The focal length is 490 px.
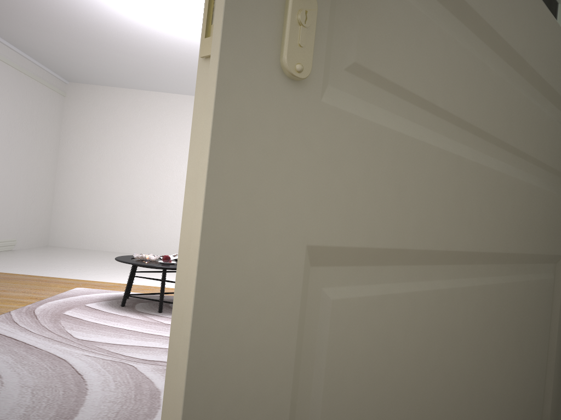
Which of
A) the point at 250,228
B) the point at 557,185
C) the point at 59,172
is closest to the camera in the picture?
the point at 250,228

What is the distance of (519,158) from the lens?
0.83m

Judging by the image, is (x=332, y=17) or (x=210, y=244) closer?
(x=210, y=244)

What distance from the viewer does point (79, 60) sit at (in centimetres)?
793

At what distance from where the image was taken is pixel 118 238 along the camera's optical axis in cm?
948

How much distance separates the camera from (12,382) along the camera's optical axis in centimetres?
248

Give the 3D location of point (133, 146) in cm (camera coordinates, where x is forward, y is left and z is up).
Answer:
(951, 326, 125)

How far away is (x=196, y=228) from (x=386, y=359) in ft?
0.99

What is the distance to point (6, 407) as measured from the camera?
7.17 ft

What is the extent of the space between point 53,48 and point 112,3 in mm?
2555

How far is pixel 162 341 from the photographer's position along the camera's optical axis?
3.49 m

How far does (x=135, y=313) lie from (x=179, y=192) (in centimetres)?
547

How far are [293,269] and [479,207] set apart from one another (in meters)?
0.39

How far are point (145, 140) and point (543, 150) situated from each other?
9.38 m

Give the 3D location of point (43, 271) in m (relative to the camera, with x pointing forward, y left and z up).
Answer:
(6.23, 3.30, -0.78)

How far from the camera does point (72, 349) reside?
10.2 feet

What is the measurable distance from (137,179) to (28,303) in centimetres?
543

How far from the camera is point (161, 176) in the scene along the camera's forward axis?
9.53 metres

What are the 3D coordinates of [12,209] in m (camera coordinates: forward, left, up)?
(8.00, 4.73, 0.02)

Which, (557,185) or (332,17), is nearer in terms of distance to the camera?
(332,17)

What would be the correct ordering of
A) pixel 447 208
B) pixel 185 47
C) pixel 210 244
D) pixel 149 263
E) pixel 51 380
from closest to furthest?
pixel 210 244
pixel 447 208
pixel 51 380
pixel 149 263
pixel 185 47

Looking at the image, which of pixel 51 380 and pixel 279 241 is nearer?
pixel 279 241

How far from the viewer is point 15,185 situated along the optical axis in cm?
800
